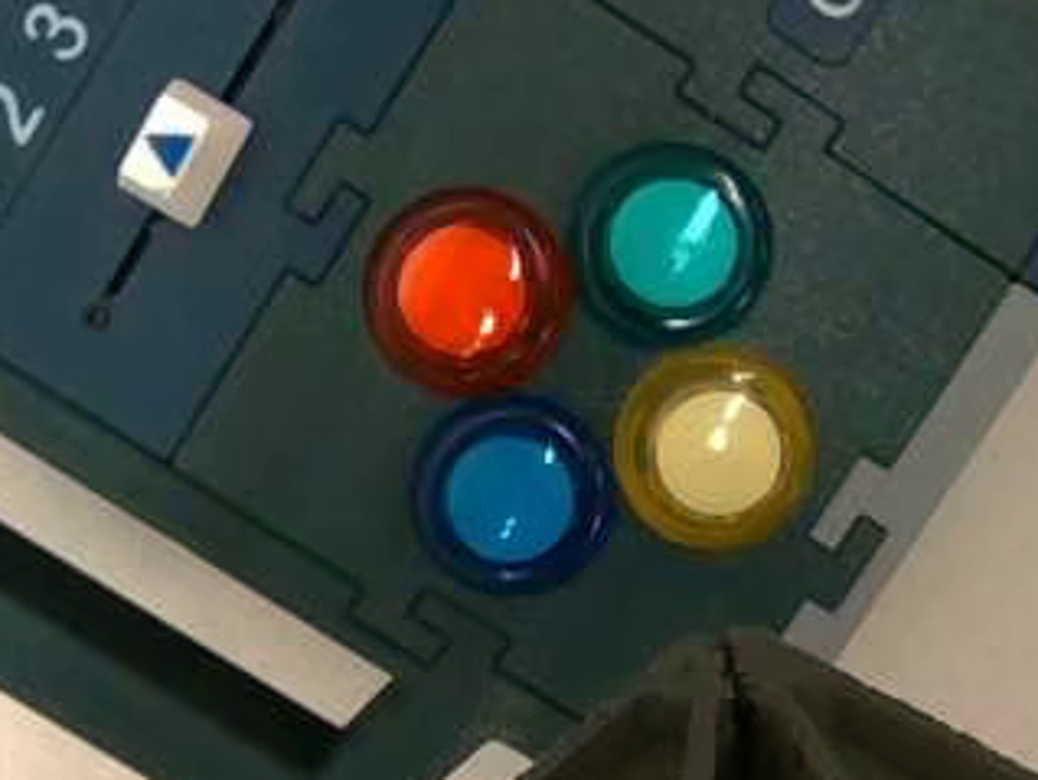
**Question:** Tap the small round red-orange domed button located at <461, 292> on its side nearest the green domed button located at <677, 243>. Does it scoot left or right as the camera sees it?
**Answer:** Left.

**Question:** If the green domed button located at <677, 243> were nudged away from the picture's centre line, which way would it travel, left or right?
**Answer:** Right.

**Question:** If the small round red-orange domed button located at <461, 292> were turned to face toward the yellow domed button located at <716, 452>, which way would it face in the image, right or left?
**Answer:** Right.

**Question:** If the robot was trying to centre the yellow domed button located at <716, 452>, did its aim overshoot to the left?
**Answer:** Yes.

